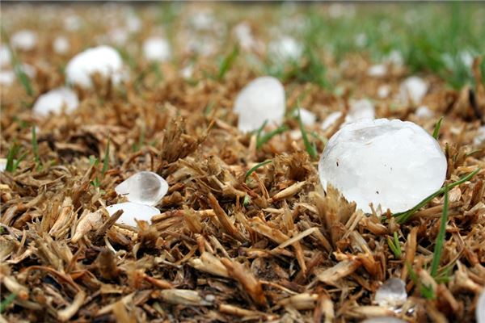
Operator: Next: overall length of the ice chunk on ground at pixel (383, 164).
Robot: I'd put the ice chunk on ground at pixel (383, 164) at 4.0 cm.
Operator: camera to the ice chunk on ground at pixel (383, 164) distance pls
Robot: 28.0 cm.
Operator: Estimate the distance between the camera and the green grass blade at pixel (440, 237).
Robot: Its depth is about 26.2 cm.
